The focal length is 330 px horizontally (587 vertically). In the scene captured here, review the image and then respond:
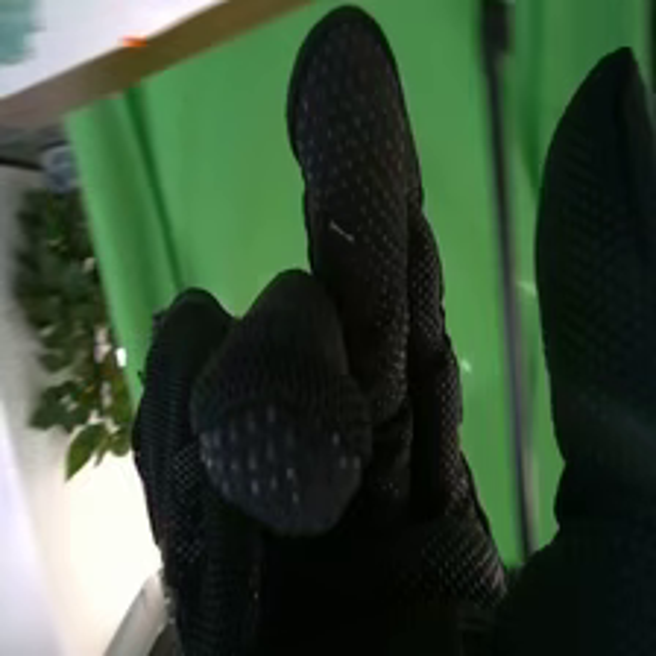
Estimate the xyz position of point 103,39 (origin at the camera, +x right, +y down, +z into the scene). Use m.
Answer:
(-0.186, -0.132, 0.269)

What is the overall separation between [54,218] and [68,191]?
143 millimetres

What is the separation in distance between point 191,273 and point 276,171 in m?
0.41

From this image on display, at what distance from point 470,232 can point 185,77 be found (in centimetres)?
102.0

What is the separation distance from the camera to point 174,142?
121.2 cm

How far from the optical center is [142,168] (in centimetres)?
123.3

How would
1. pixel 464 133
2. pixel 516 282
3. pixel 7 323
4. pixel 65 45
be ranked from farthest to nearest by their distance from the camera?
pixel 7 323 → pixel 464 133 → pixel 516 282 → pixel 65 45

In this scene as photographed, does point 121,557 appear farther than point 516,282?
Yes

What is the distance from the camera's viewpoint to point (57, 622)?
7.570 feet

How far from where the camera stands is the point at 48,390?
239.8cm

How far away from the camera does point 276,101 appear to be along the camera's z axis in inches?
44.42

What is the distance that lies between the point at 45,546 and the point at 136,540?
0.76 metres

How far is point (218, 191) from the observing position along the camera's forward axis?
3.982 feet

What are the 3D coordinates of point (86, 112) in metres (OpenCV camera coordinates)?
(-0.850, -0.416, 1.138)

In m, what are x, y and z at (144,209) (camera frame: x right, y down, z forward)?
(-0.695, -0.244, 1.229)

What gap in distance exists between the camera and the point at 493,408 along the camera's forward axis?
109.0cm

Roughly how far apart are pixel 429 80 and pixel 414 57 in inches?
2.40

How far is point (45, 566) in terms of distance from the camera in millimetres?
2282

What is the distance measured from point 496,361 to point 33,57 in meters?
1.14

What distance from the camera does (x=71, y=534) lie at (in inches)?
97.00

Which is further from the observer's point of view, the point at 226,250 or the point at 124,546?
the point at 124,546

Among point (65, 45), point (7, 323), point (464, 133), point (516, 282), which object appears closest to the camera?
point (65, 45)

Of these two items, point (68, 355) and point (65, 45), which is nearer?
point (65, 45)
